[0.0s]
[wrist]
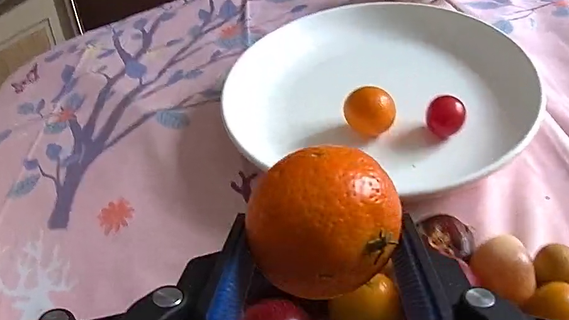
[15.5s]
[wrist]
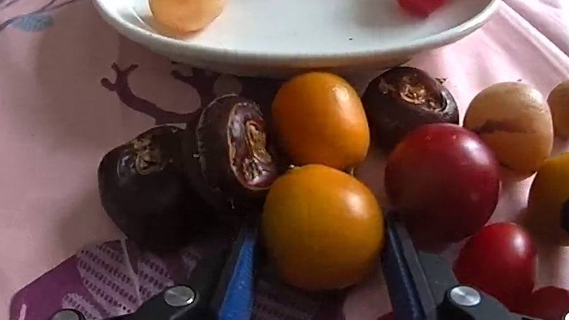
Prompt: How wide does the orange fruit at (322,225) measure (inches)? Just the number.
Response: 1.4

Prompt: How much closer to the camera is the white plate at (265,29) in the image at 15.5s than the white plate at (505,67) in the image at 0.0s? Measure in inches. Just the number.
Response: 4.3

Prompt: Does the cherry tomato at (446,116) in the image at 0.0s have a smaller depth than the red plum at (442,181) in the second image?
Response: No.

